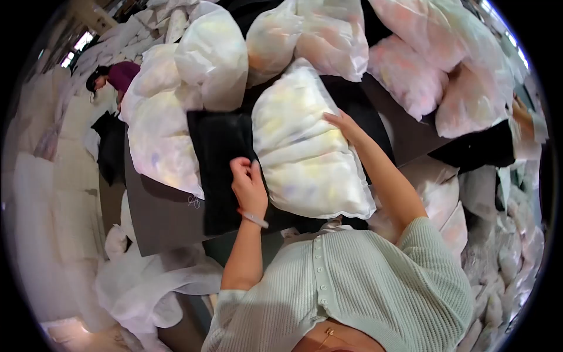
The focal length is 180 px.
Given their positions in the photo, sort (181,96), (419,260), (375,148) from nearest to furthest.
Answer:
(419,260)
(375,148)
(181,96)

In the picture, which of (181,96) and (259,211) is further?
(181,96)

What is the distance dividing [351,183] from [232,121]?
29.4cm

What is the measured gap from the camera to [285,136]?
371mm

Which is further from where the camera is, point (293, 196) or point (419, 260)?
point (293, 196)

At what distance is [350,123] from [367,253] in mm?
268

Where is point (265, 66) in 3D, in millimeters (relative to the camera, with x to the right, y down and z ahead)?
(-42, -360, 469)

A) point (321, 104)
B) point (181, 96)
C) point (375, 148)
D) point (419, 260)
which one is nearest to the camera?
point (419, 260)

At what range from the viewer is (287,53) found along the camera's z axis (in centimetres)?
41.6

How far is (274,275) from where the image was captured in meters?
0.298

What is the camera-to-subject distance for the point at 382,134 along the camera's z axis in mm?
504

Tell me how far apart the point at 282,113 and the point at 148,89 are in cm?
54.5

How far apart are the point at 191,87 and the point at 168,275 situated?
1261 mm

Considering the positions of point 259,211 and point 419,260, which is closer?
point 419,260

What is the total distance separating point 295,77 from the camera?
0.377 metres

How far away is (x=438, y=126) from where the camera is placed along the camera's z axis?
17.47 inches

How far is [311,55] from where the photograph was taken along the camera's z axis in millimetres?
421

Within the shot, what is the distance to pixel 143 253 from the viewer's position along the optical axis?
2.061 ft

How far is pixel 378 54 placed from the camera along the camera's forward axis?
0.417 meters

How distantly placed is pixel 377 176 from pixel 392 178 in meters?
0.033

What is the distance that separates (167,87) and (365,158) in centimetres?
66.1

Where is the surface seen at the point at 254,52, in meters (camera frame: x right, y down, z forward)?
(-0.074, -0.387, 0.427)

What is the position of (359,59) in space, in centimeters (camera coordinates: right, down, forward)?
(21.2, -32.8, 36.0)
